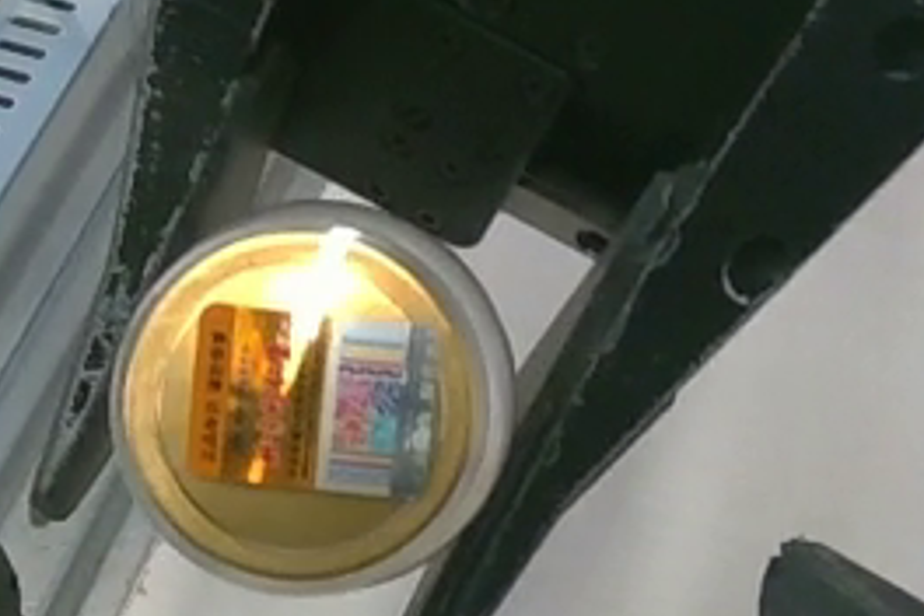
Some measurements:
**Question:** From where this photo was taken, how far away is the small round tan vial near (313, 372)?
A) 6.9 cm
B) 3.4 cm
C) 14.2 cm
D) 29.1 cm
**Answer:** C

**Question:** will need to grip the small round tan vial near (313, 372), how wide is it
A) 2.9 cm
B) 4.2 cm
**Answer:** B

